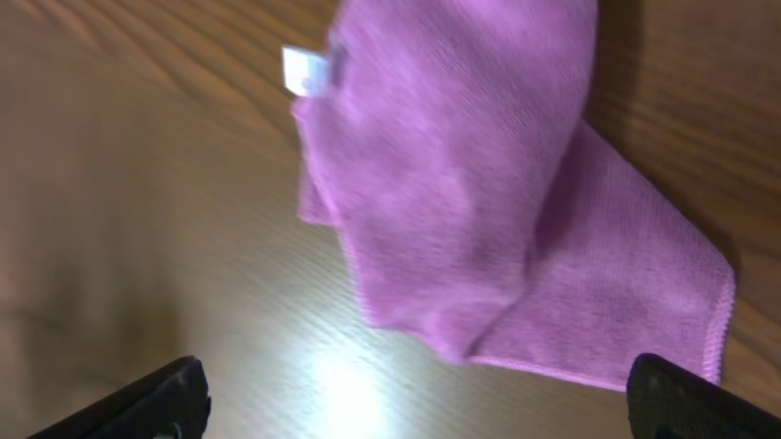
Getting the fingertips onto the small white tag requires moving 6 cm left, 5 cm up and 18 cm forward.
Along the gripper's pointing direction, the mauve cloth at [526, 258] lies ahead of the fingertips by 10 cm.
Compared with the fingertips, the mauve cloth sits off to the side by 5 cm right.
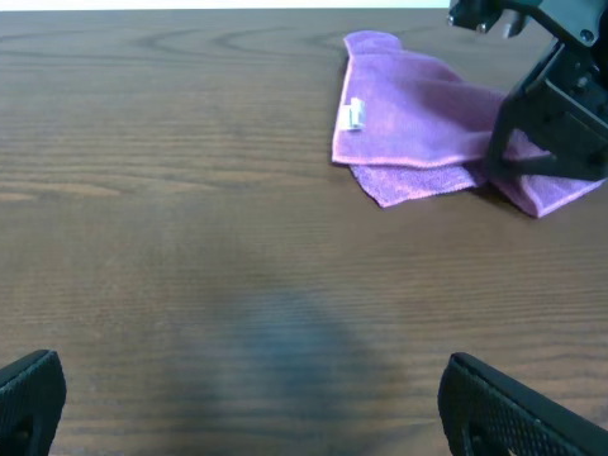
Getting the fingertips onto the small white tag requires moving 9 cm right, 0 cm up and 31 cm forward.
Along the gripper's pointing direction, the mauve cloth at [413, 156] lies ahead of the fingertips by 26 cm.
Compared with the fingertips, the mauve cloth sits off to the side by 14 cm right.
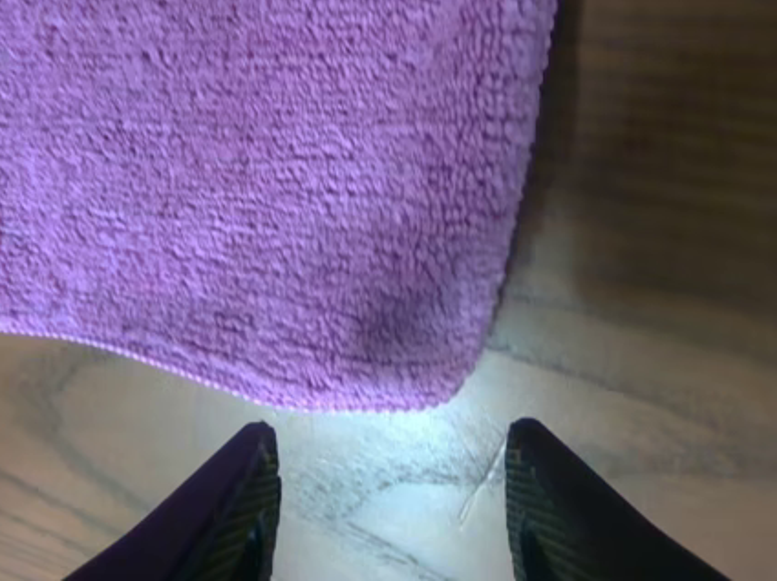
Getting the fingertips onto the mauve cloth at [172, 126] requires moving 4 cm left, 4 cm up and 4 cm forward.
